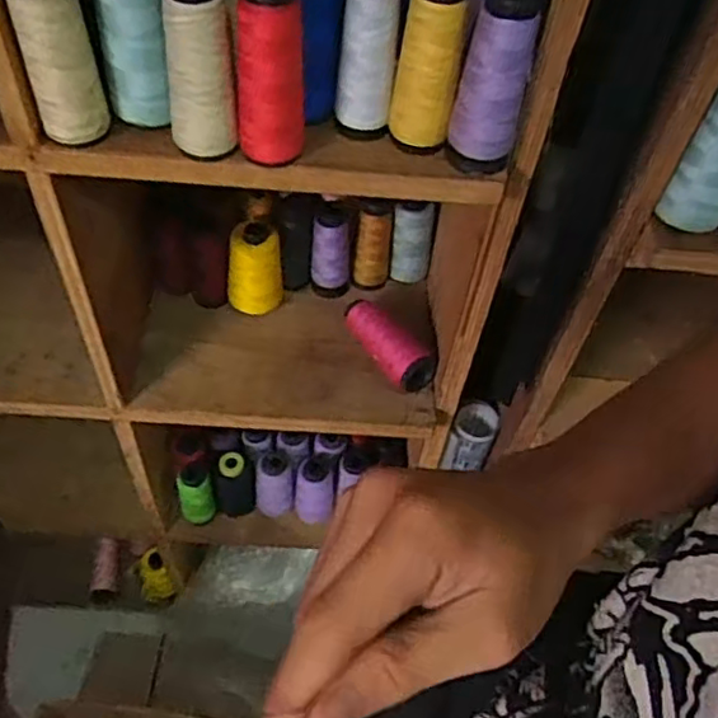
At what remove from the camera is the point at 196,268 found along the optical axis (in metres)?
0.808

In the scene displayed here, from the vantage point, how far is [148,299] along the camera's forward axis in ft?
2.622

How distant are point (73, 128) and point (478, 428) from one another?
0.557 metres

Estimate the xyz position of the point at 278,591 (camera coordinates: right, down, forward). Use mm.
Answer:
(-118, 341, 1083)

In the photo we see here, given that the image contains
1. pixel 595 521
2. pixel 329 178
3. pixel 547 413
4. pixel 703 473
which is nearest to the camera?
pixel 595 521

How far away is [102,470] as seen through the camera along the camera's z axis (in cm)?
104.2

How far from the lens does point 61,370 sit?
77.6 cm

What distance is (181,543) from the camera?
1038mm

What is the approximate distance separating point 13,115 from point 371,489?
377mm

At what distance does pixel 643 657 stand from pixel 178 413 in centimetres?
56.8

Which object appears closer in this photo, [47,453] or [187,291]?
[187,291]

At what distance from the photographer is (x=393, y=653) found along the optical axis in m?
0.212

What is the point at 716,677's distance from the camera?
0.795ft

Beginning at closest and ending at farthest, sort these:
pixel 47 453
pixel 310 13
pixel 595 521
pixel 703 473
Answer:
pixel 595 521 < pixel 703 473 < pixel 310 13 < pixel 47 453

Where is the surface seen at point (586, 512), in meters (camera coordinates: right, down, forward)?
(0.082, 0.055, 0.268)

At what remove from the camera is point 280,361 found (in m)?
0.806

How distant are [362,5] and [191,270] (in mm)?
415

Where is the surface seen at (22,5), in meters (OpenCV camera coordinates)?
(-0.189, -0.198, 0.413)

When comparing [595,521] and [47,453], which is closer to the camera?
[595,521]

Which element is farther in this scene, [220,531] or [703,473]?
[220,531]

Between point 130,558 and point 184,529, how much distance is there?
27.3 cm

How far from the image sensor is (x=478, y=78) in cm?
46.4

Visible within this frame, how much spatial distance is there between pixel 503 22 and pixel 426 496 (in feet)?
1.045
